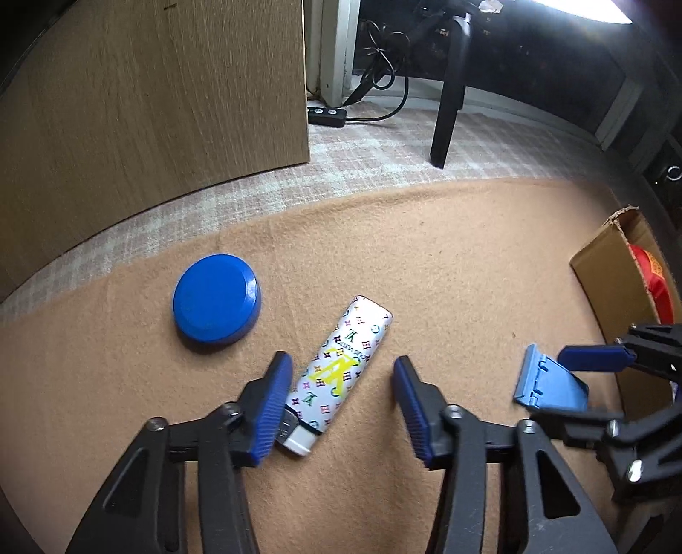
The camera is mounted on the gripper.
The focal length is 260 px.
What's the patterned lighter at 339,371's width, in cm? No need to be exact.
I'd estimate 2 centimetres.
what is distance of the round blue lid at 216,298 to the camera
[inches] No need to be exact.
The depth is 5 inches.
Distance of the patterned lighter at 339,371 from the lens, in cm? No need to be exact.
11 centimetres from the camera.
